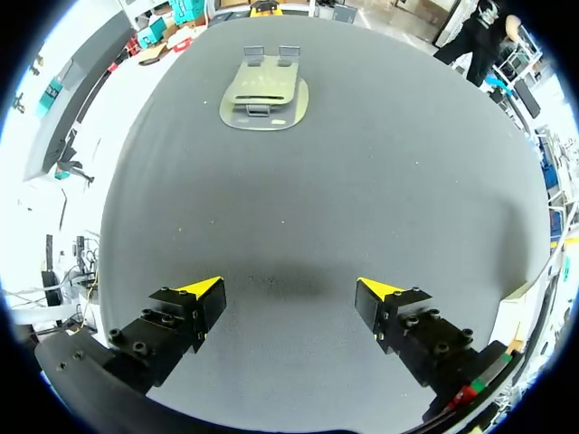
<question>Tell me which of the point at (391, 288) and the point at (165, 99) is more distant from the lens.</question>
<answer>The point at (165, 99)</answer>
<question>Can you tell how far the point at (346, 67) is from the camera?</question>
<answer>6.7 inches</answer>
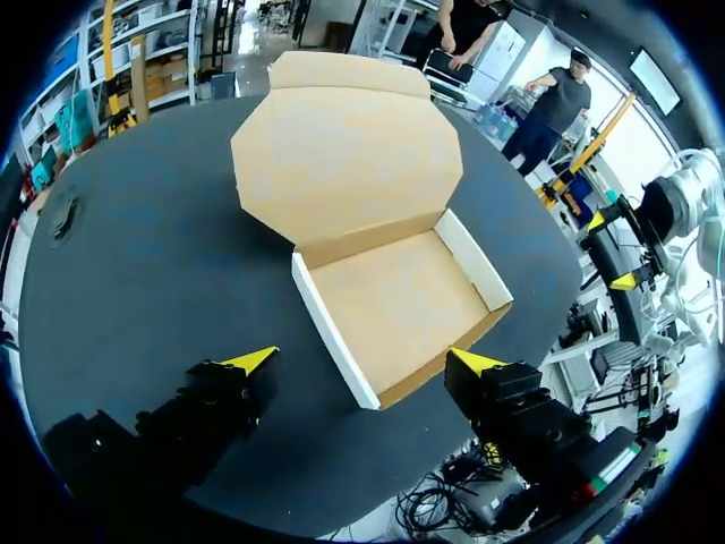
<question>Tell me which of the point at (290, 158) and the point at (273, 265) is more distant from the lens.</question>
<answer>The point at (273, 265)</answer>
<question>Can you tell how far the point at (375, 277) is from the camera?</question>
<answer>9.6 inches</answer>
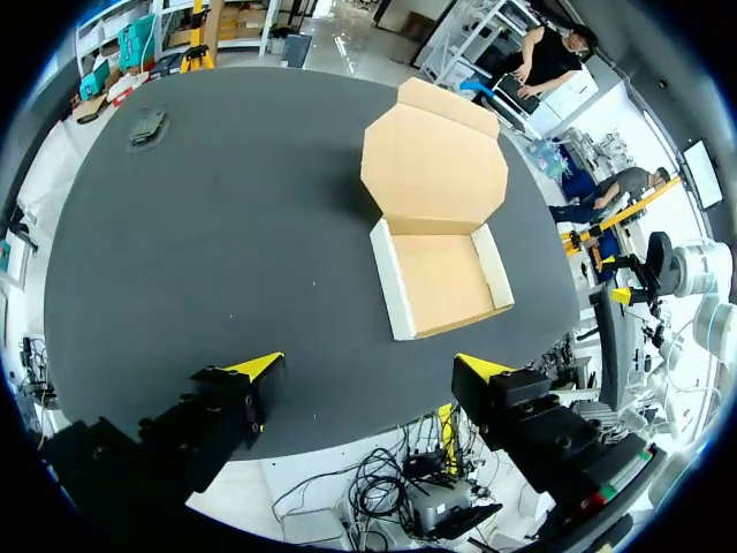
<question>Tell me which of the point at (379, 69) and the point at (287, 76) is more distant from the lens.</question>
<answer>The point at (379, 69)</answer>
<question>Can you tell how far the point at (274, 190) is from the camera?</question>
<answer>11.1 inches</answer>
